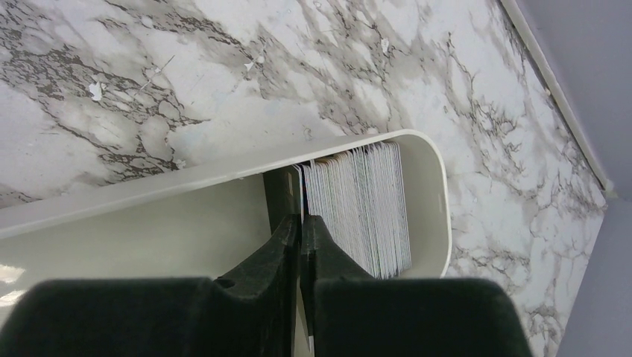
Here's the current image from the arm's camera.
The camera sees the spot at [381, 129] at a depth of 26.6 cm.
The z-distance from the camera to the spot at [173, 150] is 18.7 cm.
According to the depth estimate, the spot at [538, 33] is 37.3 cm from the camera.
